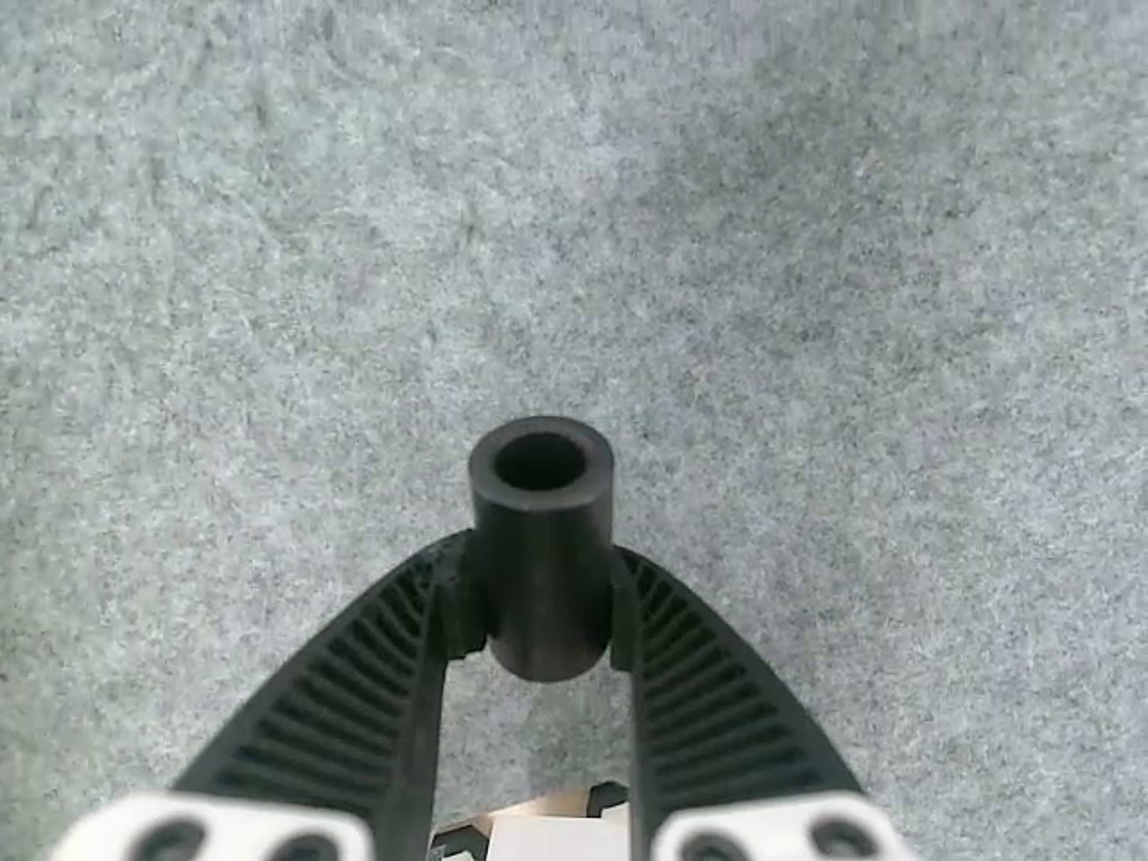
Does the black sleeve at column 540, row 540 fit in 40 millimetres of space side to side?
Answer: yes
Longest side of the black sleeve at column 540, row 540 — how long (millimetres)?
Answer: 44
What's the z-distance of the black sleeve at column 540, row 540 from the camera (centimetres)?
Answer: 11.2
